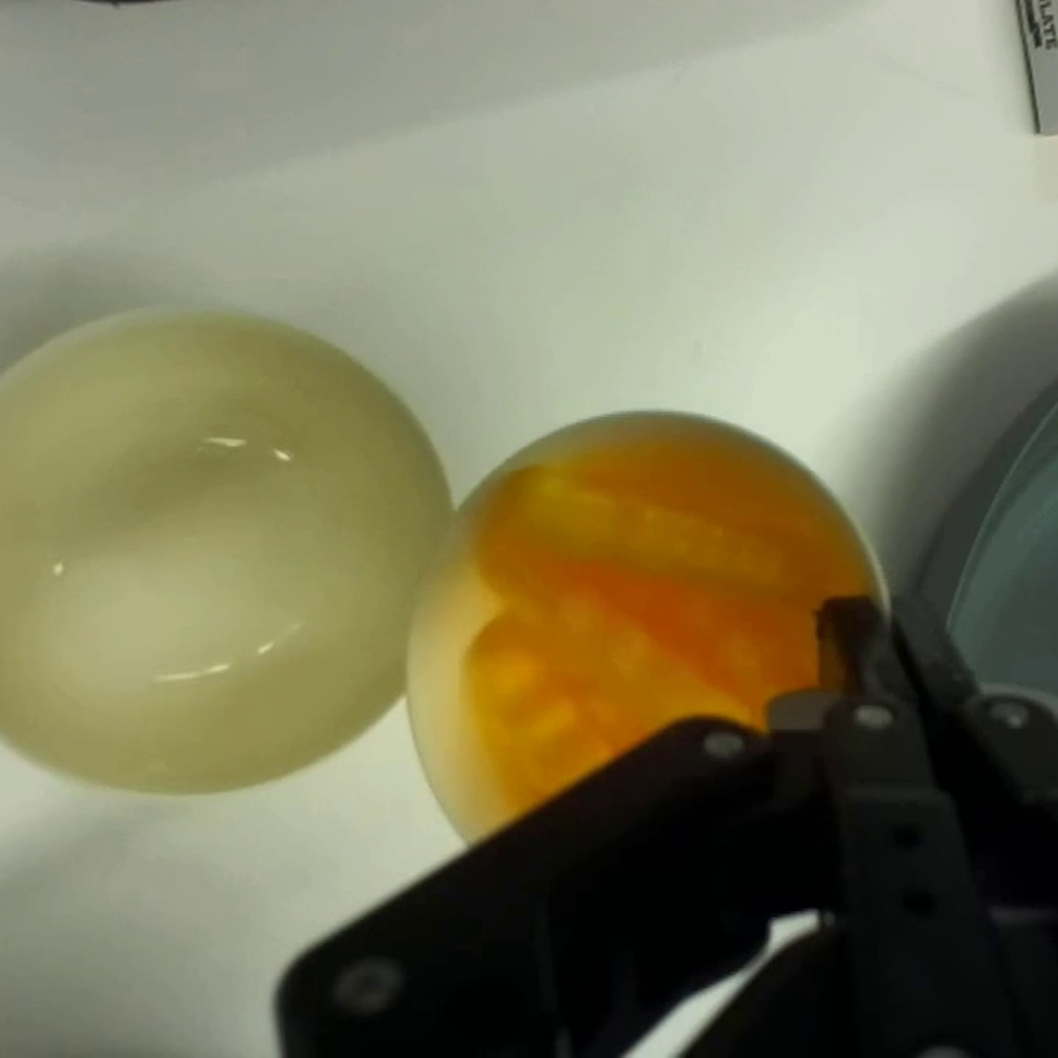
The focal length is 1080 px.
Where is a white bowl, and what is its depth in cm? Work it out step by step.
Pixel: (441, 689)
Edge pixels: (409, 679), (841, 508)
Size in the image = √((841 - 409)² + (679 - 508)²) = 465 px
Real size ≈ 7.4 cm
Depth = focal length × real size / size in the image = 1080 × 7.4 / 465 = 17.2 cm
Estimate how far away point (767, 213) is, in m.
0.278
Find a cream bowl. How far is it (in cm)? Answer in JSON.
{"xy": [178, 551], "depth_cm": 19.7}
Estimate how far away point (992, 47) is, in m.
0.310
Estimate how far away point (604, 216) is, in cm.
25.4
